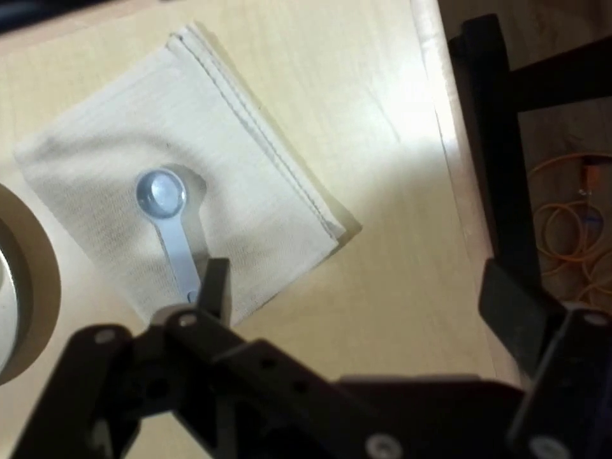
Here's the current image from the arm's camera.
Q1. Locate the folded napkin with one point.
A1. <255, 216>

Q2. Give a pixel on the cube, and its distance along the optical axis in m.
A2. not in frame

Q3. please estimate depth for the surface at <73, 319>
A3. 0.400 m

